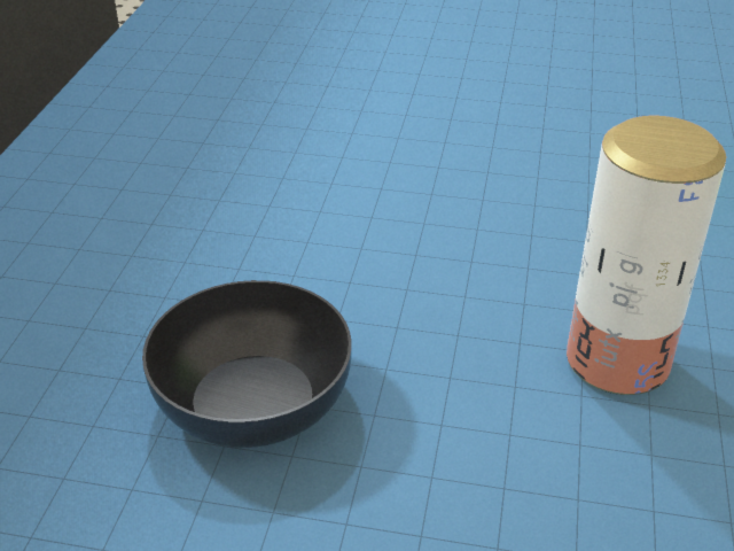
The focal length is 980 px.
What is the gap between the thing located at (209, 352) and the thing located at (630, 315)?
11.3 cm.

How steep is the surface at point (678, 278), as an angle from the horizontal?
90°.

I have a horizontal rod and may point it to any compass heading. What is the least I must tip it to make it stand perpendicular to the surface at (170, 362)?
33°.

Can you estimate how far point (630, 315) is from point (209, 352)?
21.1 cm.

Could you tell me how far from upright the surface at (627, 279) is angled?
0°.

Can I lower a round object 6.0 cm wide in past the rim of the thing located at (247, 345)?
Yep.

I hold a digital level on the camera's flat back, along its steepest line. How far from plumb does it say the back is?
38°.

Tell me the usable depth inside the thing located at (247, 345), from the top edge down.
3.5 cm.

